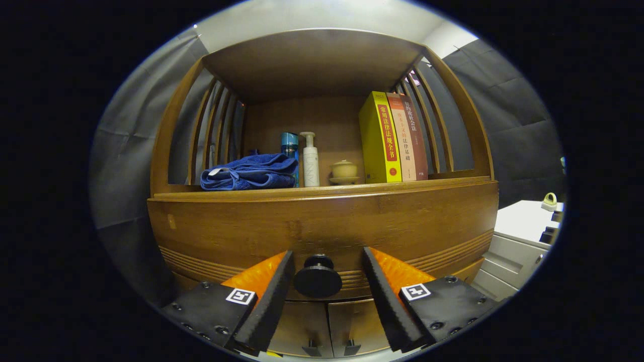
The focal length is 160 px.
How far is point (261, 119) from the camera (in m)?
0.518
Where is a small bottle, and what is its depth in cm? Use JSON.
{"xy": [309, 154], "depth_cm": 46.8}
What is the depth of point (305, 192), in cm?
15.4
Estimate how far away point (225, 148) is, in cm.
41.0
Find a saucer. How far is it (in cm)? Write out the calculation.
Location: (338, 180)
Opposite edges: (330, 181), (357, 180)
Apparent size = sqrt((357 - 330)^2 + (181 - 180)^2) = 27 px
True size: about 7.4 cm
Depth = focal length * true size / apparent size = 160 * 7.4 / 27 = 43.9 cm
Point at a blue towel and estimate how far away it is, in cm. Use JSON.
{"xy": [260, 171], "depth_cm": 25.3}
